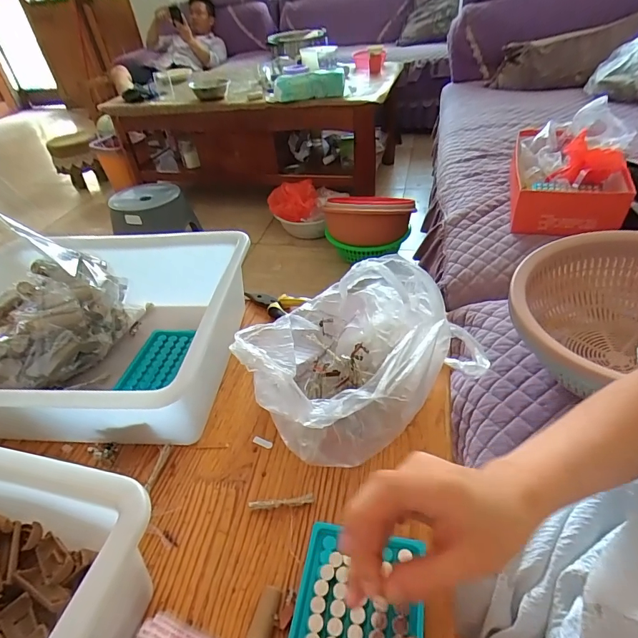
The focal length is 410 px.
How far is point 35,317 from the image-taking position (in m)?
0.44

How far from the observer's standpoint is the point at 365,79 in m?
1.65

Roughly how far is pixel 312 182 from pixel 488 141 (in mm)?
759

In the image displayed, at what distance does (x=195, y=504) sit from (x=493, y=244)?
72.2cm

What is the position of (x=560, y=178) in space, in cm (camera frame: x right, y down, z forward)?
(46.7, -27.2, 79.7)

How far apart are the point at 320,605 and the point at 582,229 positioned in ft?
2.58

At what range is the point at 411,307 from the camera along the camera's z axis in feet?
1.55

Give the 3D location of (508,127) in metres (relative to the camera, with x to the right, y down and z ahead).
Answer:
(0.567, -0.571, 1.231)

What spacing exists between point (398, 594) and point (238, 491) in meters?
0.24

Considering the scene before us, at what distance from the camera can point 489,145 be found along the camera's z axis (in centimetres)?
117.2

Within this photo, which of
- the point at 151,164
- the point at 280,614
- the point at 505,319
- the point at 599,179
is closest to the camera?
the point at 280,614

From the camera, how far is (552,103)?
1324mm

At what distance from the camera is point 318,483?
405 millimetres

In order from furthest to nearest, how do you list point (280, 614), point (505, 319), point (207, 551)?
point (505, 319) > point (207, 551) > point (280, 614)

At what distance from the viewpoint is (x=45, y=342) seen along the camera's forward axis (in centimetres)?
44.5

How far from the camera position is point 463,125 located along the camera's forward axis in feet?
4.45

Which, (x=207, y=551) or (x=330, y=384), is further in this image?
(x=330, y=384)

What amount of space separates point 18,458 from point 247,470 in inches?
7.69

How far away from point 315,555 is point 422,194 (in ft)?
6.07

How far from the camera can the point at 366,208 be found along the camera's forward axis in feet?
4.59

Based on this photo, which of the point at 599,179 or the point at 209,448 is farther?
the point at 599,179

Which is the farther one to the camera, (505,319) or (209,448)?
(505,319)

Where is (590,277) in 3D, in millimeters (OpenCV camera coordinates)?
(401, -61, 609)
